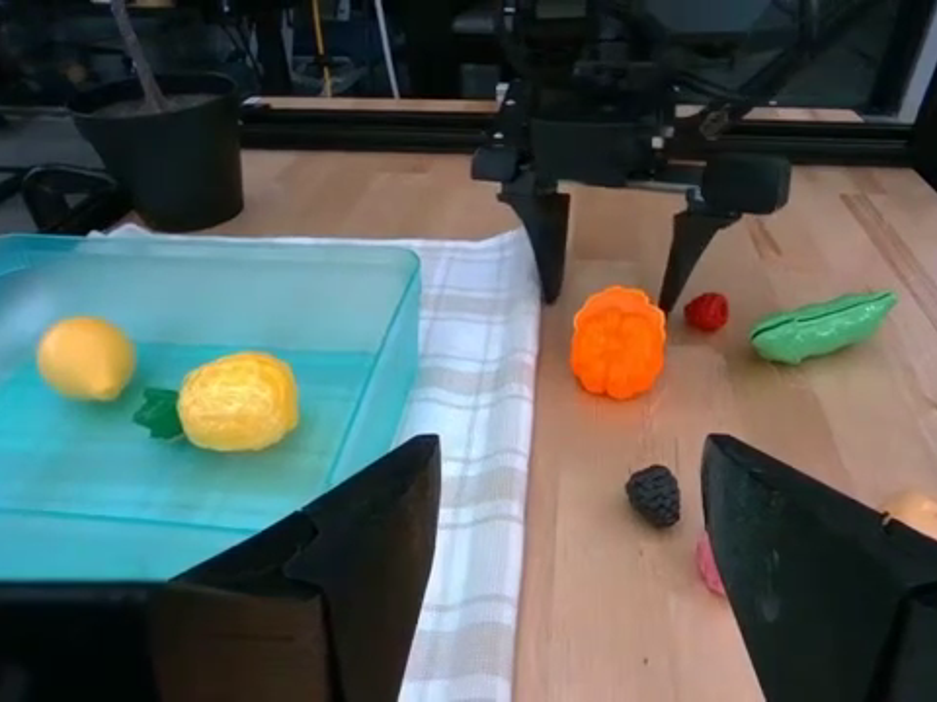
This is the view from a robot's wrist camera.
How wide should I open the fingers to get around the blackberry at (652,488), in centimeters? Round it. Approx. 2 centimeters
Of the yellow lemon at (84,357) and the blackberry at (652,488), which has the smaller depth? The blackberry
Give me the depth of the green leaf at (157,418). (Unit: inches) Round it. Approx. 12 inches
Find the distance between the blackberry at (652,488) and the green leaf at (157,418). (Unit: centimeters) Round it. Approx. 24 centimeters
